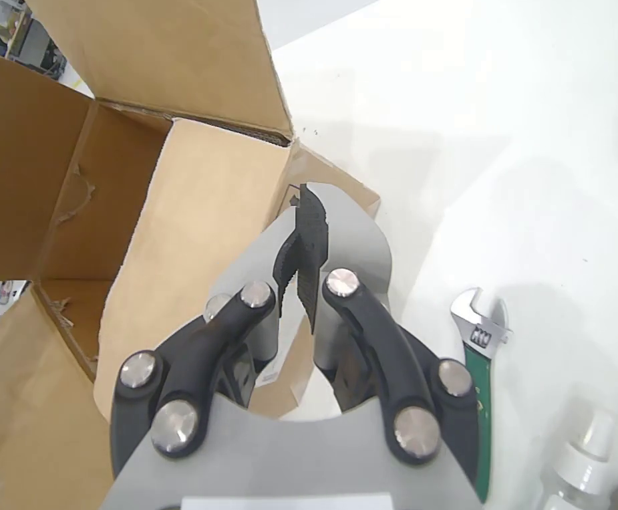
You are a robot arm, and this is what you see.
How big is the depth gap between the surface at (119, 145) and the adjustable wrench located at (481, 363)?
(1) 4.3 centimetres
(2) 11.9 centimetres
(3) 7.2 centimetres
-> 2
Which object, the surface at (520, 11) or the surface at (602, 130), has more distance to the camera?
(1) the surface at (520, 11)
(2) the surface at (602, 130)
-> 1
Is distance camera to the surface at (590, 375) smaller than 9 centimetres?
(1) Yes
(2) No
-> 2
How much depth separates the surface at (604, 291) from the surface at (406, 129)?
(1) 9.4 centimetres
(2) 5.8 centimetres
-> 1
Give me the depth of the surface at (503, 449).
(1) 23.9 centimetres
(2) 13.1 centimetres
-> 1
How far is the adjustable wrench located at (481, 363) to the surface at (520, 11)?
(1) 30.0 centimetres
(2) 8.2 centimetres
(3) 15.7 centimetres
(4) 4.3 centimetres
-> 1
